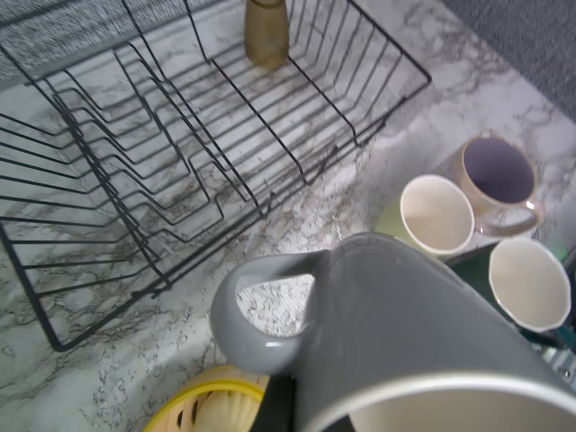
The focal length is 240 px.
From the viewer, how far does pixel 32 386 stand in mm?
273

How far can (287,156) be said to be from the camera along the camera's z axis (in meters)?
0.380

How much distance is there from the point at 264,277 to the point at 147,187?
321 mm

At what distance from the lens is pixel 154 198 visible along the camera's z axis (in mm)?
347

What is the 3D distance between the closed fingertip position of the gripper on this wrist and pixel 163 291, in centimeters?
27.1

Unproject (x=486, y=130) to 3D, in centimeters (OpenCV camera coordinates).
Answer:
(35.5, -14.3, 41.8)

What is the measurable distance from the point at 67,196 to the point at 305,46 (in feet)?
1.454

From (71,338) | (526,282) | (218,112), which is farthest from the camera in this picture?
(218,112)

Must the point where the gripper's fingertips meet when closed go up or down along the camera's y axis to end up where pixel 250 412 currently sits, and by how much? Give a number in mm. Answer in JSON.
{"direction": "down", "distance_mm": 117}

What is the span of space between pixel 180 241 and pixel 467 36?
26.03 inches

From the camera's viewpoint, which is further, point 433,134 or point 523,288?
point 433,134

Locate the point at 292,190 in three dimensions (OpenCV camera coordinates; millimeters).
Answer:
(8, -34, 362)

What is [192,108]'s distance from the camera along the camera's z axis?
397mm

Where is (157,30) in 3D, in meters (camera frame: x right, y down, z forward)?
(-0.229, -0.306, 0.446)

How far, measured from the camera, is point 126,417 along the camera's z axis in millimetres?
267

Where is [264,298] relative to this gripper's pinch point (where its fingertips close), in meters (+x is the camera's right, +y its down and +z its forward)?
(-0.033, 0.047, 0.220)

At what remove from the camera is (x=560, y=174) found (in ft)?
1.308

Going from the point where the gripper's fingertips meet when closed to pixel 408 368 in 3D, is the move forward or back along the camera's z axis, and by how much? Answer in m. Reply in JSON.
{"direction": "back", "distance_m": 0.040}

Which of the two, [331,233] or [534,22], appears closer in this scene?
[331,233]

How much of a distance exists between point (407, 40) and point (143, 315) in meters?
0.629

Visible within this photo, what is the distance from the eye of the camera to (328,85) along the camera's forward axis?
429mm

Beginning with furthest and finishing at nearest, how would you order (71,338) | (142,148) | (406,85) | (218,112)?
1. (406,85)
2. (218,112)
3. (142,148)
4. (71,338)

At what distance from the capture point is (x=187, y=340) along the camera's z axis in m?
0.294

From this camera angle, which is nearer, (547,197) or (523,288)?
(523,288)

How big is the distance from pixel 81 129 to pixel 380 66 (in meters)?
0.505

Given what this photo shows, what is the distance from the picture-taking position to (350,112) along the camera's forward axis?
41.3cm

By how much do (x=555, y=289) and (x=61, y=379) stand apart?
532mm
